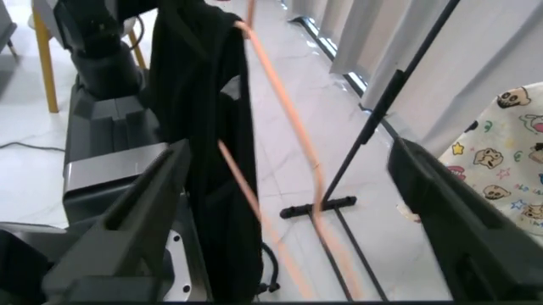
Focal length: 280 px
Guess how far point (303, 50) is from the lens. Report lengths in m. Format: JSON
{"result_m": 2.40}
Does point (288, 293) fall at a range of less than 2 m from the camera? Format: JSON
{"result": true}
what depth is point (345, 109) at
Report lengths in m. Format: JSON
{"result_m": 1.93}
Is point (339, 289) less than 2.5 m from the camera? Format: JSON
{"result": true}
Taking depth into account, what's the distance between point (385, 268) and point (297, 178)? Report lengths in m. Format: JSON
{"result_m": 0.57}
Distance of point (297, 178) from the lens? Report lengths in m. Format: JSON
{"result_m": 1.41}
